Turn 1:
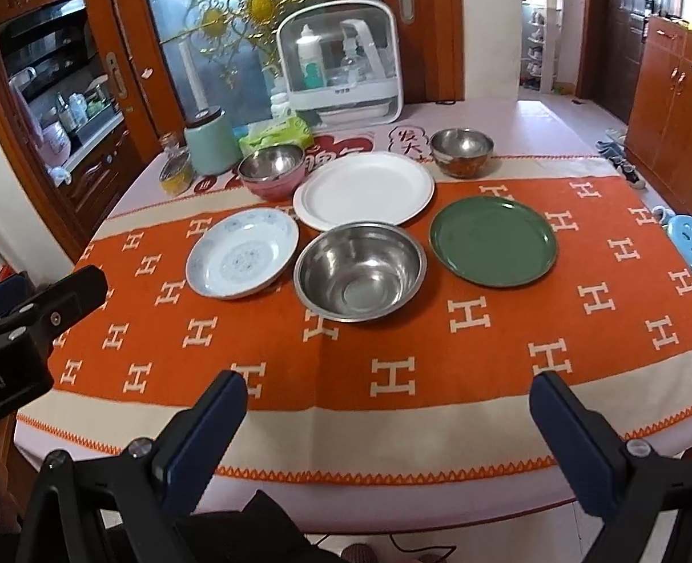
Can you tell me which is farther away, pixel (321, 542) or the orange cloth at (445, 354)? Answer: pixel (321, 542)
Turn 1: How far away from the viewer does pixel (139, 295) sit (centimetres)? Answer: about 50.7 cm
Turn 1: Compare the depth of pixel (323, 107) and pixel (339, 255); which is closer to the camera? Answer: pixel (339, 255)
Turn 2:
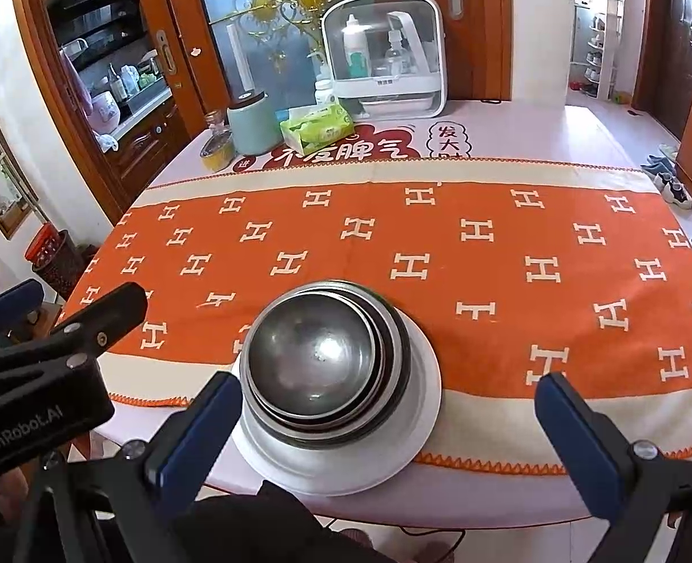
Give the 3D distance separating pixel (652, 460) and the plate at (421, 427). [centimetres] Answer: about 25.6 cm
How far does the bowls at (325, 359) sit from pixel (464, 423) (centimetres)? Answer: about 14.9 cm
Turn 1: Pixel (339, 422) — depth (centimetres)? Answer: about 32.8 cm
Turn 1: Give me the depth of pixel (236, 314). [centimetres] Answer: about 44.4 cm
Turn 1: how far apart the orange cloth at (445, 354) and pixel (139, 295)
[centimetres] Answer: about 47.7 cm
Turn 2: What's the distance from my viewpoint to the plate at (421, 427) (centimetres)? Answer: about 29.4 cm
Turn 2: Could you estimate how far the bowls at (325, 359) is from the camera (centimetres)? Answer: about 28.7 cm
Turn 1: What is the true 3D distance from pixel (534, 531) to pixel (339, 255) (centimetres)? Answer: about 95.4 cm
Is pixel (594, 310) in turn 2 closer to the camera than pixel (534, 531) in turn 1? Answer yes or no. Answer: yes
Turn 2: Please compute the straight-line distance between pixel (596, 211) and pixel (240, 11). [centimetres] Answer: about 96.5 cm
